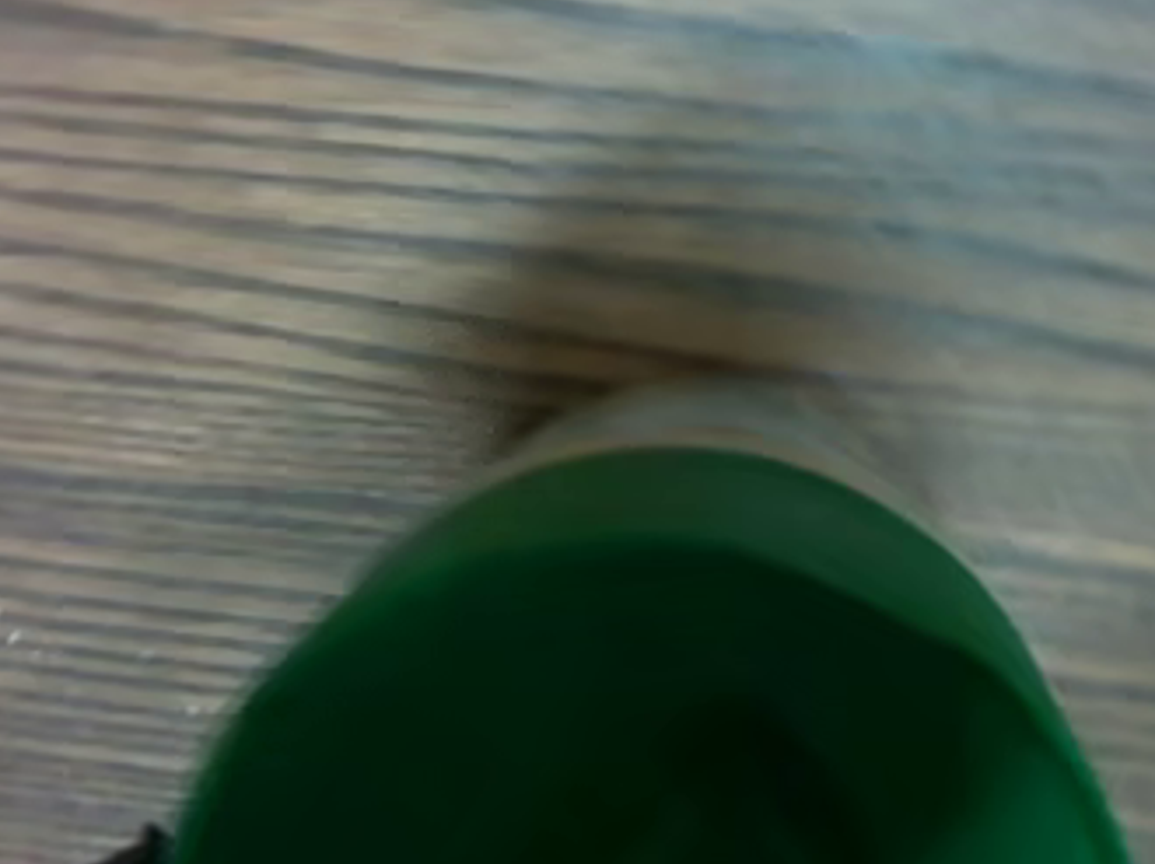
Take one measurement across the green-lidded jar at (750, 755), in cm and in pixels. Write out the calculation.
Physical size ≈ 4.9 cm
Edges: (211, 755), (1079, 755)
Size in the image = 1079 - 211 = 868 px
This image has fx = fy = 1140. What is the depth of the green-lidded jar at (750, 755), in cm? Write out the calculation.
Depth = focal length · physical size / size in the image = 1140 · 4.9 / 868 = 6.4 cm
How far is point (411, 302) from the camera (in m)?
0.148
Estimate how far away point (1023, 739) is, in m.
0.063
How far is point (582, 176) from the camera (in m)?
0.145
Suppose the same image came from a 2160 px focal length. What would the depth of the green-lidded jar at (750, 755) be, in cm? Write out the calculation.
Depth = focal length · physical size / size in the image = 2160 · 4.9 / 868 = 12.2 cm
